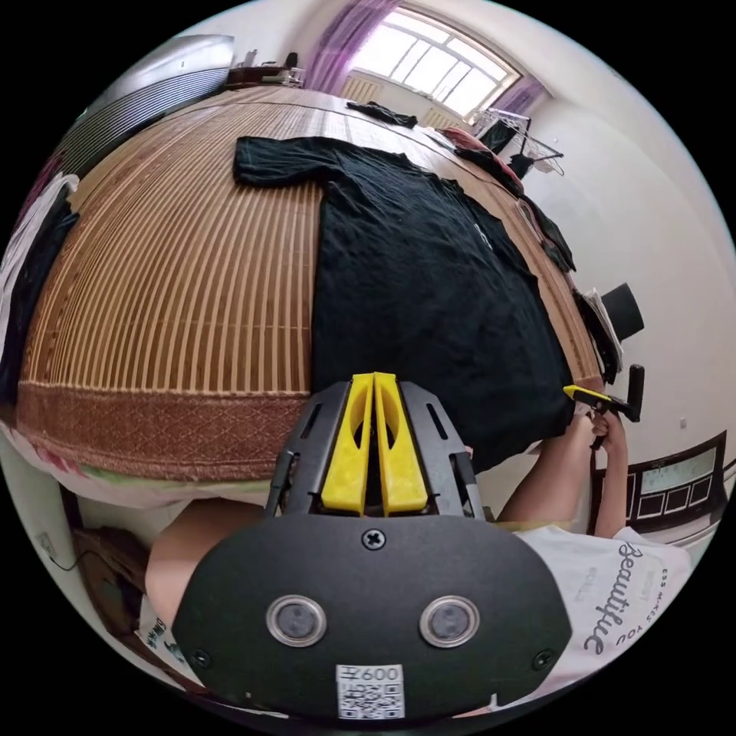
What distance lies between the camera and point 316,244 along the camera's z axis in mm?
232

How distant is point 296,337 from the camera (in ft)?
0.59

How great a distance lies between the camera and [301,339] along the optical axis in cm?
18.3

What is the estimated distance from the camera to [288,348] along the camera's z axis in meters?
0.18

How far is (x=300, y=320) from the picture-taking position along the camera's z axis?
187mm
